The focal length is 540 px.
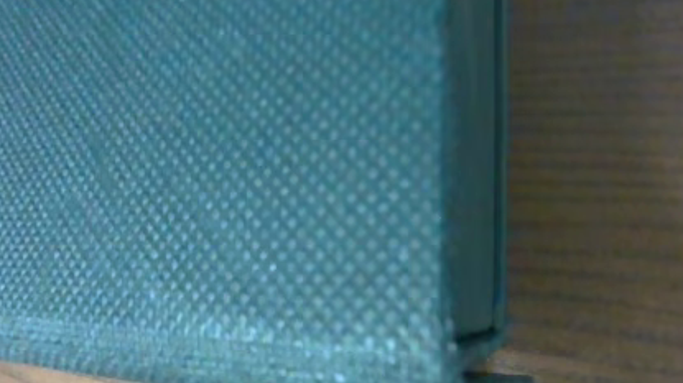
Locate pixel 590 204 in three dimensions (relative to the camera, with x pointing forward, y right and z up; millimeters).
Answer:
(117, 52, -3)

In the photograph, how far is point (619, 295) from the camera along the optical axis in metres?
0.11

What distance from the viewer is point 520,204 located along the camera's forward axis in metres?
0.12

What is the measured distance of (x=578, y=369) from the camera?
0.362ft

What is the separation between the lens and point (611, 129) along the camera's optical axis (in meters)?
0.12

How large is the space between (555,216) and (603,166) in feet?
0.05

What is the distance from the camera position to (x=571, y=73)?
125 mm

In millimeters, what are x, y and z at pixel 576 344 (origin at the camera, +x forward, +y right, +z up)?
(112, 48, -32)

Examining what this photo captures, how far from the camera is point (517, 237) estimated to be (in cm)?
12.0

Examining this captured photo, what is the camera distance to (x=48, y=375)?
0.510 feet

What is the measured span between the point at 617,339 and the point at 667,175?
3.5cm

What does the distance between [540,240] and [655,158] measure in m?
0.03

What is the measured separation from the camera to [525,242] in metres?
0.12

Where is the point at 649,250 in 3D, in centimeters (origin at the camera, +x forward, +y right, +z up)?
(11.2, 6.2, -1.2)

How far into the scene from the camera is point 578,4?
0.421 ft

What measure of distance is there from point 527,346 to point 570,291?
0.01 metres

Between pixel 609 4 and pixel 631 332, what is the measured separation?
0.07 m
